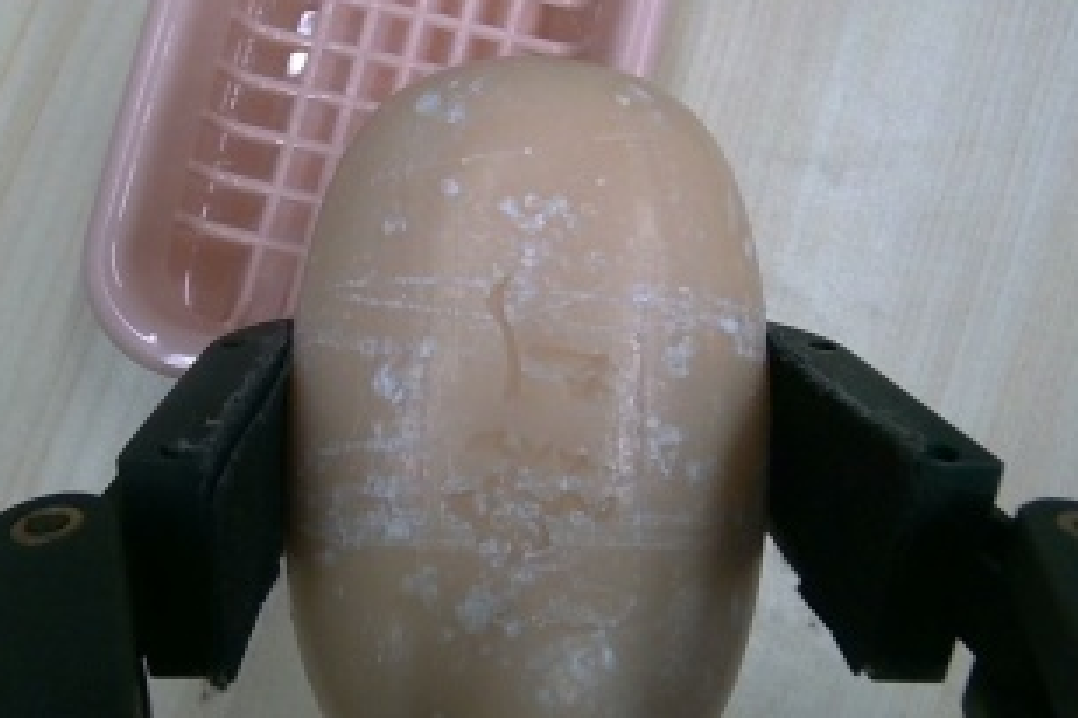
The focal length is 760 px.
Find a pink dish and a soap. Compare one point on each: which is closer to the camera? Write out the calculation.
Pink dish: pixel (320, 1), depth ~ 15.1 cm
Soap: pixel (526, 481), depth ~ 7.3 cm
Compare the depths: 7.3 < 15.1
Answer: soap
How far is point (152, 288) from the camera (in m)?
0.133
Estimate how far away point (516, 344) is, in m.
0.075
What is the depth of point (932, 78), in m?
0.157
